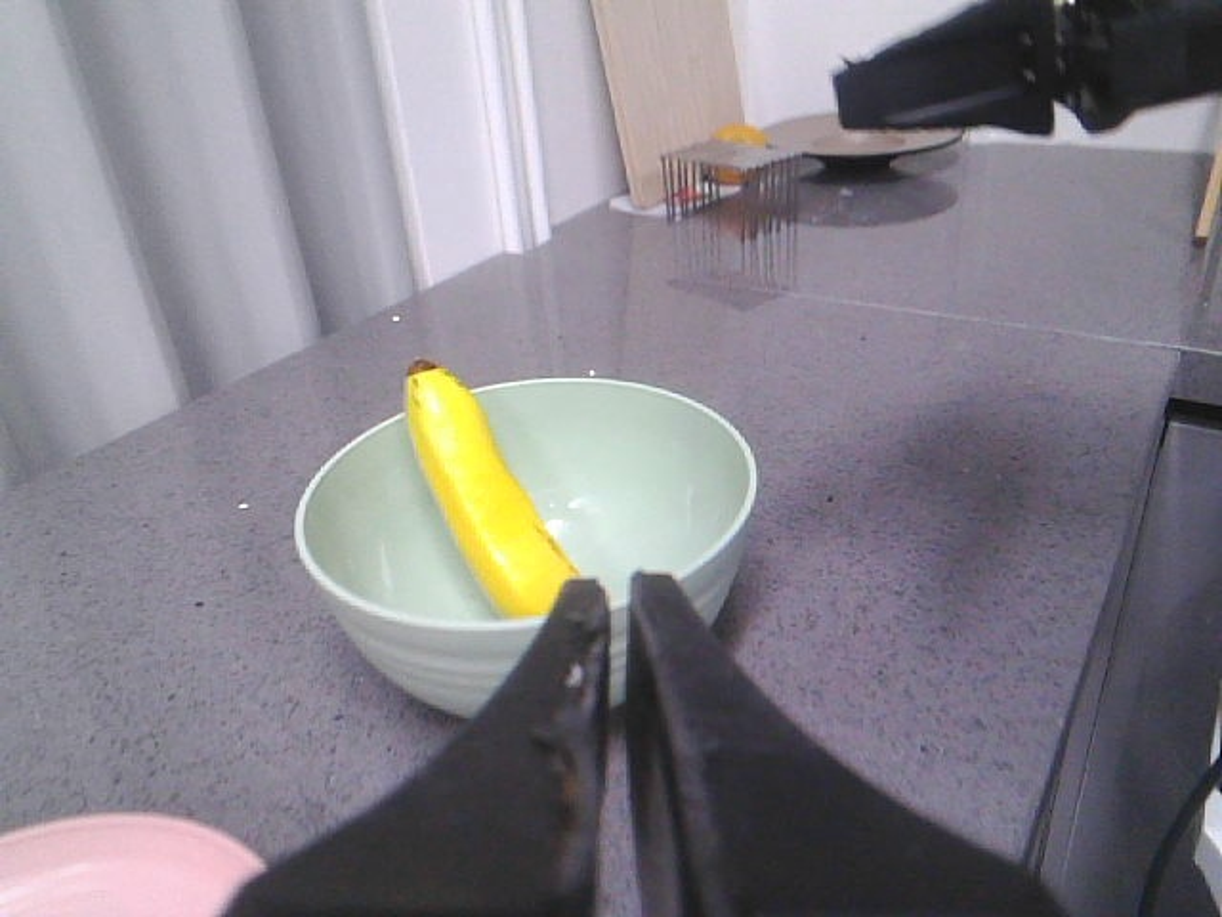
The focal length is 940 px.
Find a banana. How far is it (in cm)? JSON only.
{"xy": [516, 558], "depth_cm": 42.0}
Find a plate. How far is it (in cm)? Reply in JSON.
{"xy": [128, 864], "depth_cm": 34.4}
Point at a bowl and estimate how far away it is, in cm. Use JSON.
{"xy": [638, 476], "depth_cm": 48.5}
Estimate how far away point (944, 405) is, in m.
0.642
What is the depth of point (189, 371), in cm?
72.6
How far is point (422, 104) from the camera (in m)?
0.838
